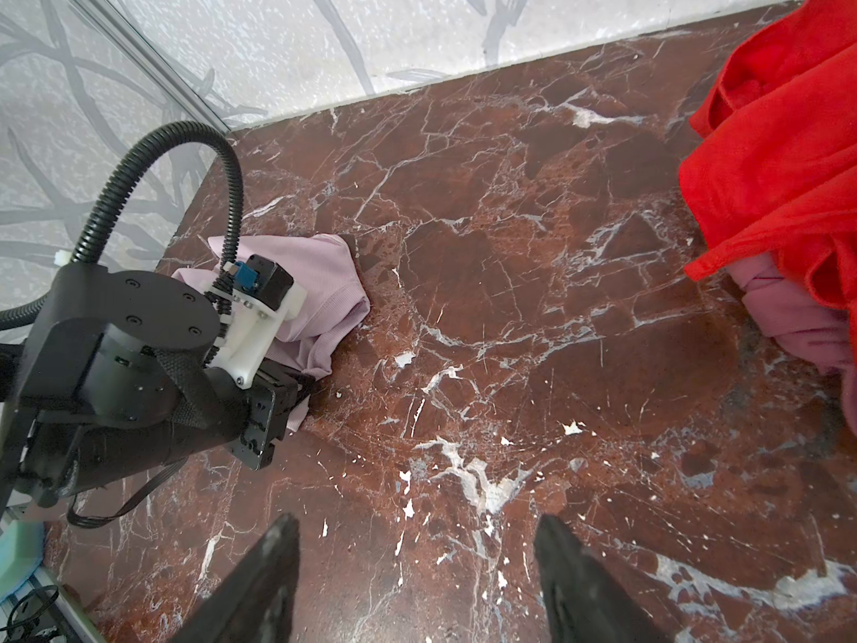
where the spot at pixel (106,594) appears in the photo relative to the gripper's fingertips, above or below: Below.
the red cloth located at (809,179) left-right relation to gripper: Right.
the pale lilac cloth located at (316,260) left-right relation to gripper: Left.
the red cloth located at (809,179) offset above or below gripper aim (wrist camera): Up 6.6 centimetres.
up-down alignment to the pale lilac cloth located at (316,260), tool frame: Down 3.4 centimetres.
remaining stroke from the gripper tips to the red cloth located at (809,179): 13.8 centimetres.
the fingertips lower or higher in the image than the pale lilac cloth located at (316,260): Lower.
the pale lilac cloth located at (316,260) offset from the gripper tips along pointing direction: 33.0 centimetres.
